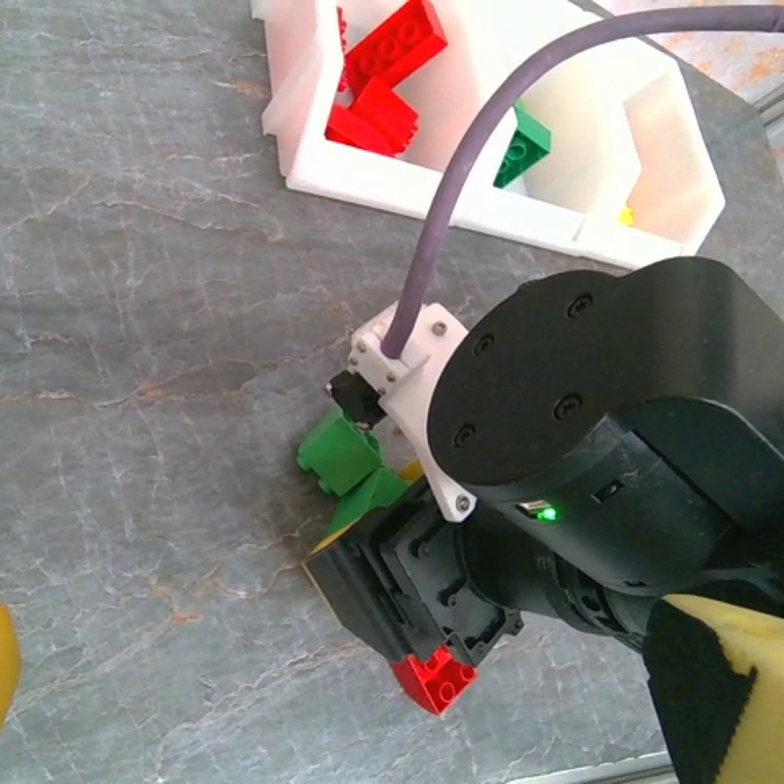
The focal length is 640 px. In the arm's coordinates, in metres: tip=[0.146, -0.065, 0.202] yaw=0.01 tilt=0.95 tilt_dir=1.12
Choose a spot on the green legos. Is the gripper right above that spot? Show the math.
Green legos: pixel (343, 459)
Where the gripper would land: (71, 634)
Error right in the picture: about 0.114 m
Error up in the picture: about 0.080 m
Picture right, in the arm's axes = (cos(yaw), sin(yaw)) = (cos(0.01), sin(0.01)) = (1.000, 0.010)
Picture up, in the arm's axes = (-sin(yaw), cos(yaw)) = (-0.010, 1.000)
Move = error right * picture right + error up * picture up = 0.114 * (1.000, 0.010) + 0.080 * (-0.010, 1.000) = (0.113, 0.081) m
Goal = tip + move = (0.146, -0.065) + (0.113, 0.081) = (0.259, 0.016) m
Distance to move = sqrt(0.113^2 + 0.081^2) = 0.139 m
Lined up (within 0.02 m)? 0.139 >= 0.02, so no
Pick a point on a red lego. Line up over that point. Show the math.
Red lego: pixel (440, 677)
Where the gripper would land: (71, 634)
Error right in the picture: about 0.170 m
Error up in the picture: about -0.021 m
Picture right, in the arm's axes = (cos(yaw), sin(yaw)) = (cos(0.01), sin(0.01)) = (1.000, 0.010)
Picture up, in the arm's axes = (-sin(yaw), cos(yaw)) = (-0.010, 1.000)
Move = error right * picture right + error up * picture up = 0.170 * (1.000, 0.010) + (-0.021) * (-0.010, 1.000) = (0.170, -0.019) m
Goal = tip + move = (0.146, -0.065) + (0.170, -0.019) = (0.316, -0.084) m
Distance to move = sqrt(0.170^2 + (-0.019)^2) = 0.171 m
Lined up before moving (within 0.02 m)? 0.171 >= 0.02, so no
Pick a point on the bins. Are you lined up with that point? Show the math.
Bins: pixel (296, 98)
Where the gripper would land: (71, 634)
Error right in the picture: about 0.077 m
Error up in the picture: about 0.276 m
Picture right, in the arm's axes = (cos(yaw), sin(yaw)) = (cos(0.01), sin(0.01)) = (1.000, 0.010)
Picture up, in the arm's axes = (-sin(yaw), cos(yaw)) = (-0.010, 1.000)
Move = error right * picture right + error up * picture up = 0.077 * (1.000, 0.010) + 0.276 * (-0.010, 1.000) = (0.074, 0.277) m
Goal = tip + move = (0.146, -0.065) + (0.074, 0.277) = (0.220, 0.212) m
Distance to move = sqrt(0.074^2 + 0.277^2) = 0.287 m
Lined up (within 0.02 m)? 0.287 >= 0.02, so no
